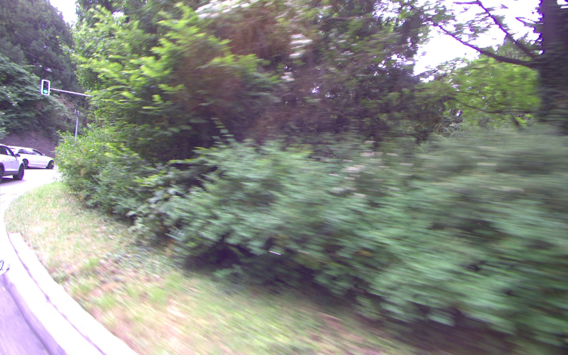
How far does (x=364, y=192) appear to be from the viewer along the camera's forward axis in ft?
12.1

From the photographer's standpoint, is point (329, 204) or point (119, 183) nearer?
point (329, 204)

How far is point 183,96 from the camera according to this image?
15.4ft

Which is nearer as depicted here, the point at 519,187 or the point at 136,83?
the point at 519,187

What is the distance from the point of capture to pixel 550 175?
8.57ft

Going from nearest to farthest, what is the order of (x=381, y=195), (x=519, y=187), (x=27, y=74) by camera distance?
1. (x=519, y=187)
2. (x=381, y=195)
3. (x=27, y=74)

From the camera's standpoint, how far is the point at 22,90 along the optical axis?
28.4 m

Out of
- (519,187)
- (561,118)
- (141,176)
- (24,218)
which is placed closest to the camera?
(519,187)

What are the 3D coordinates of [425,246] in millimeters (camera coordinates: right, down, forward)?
(1365, 570, 2843)

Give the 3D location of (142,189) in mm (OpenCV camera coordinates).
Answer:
(-2455, 66, 5007)

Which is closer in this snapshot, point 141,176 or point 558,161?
point 558,161

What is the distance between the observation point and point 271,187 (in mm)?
3608

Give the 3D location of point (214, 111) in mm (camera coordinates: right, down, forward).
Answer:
(-1218, -1219, 5026)

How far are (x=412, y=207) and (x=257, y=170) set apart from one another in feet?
6.35

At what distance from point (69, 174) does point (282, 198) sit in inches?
232

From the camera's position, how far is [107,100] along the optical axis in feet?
16.4

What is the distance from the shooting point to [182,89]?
4.37 m

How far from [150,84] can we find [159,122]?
2.62 ft

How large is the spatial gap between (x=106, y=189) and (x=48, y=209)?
2.07 metres

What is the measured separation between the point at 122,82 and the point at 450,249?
5.88 meters

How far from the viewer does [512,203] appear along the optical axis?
233 centimetres

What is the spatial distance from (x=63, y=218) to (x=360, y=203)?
228 inches

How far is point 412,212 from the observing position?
11.0ft
